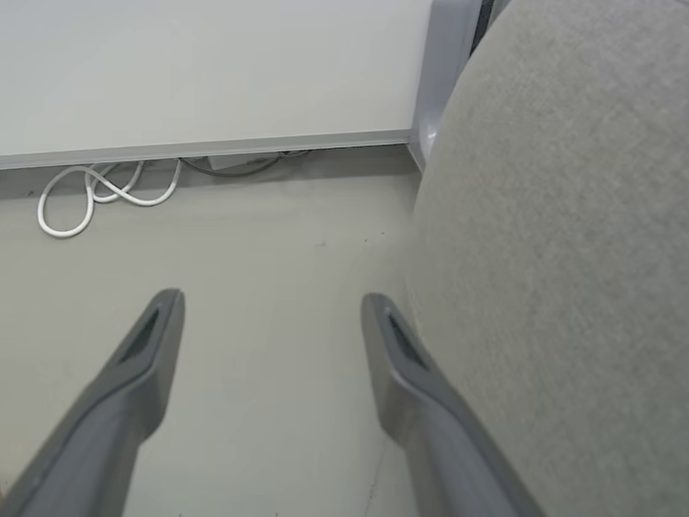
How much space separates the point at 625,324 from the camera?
0.130m

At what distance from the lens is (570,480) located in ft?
0.468

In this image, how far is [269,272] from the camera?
518 mm

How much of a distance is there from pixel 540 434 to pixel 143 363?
0.140 meters

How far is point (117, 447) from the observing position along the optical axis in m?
0.064

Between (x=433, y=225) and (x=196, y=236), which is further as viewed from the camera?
(x=196, y=236)

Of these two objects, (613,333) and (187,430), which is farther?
(187,430)

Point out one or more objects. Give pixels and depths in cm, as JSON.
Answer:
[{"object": "rounded grey fabric seat", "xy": [657, 321], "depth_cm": 12.2}]

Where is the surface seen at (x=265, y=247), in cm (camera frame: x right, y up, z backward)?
(-9.9, 1.3, -54.8)

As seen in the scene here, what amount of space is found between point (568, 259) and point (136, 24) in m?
0.492

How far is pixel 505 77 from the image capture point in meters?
0.216

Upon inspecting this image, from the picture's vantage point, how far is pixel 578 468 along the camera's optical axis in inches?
5.51

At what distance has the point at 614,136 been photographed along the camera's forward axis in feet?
0.493

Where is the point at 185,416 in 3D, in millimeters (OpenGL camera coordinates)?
(-143, -142, -382)

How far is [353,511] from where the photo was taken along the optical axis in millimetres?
340

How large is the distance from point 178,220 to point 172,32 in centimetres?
22.2

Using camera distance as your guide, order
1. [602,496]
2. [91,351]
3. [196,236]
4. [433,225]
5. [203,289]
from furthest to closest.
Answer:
[196,236]
[203,289]
[91,351]
[433,225]
[602,496]

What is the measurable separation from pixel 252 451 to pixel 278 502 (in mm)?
47
